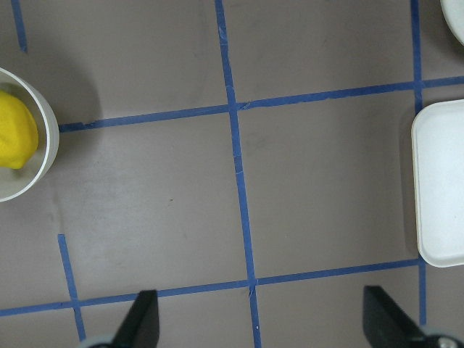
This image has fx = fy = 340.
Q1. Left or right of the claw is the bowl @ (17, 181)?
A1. left

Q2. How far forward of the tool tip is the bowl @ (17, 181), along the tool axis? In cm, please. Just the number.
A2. 26.6

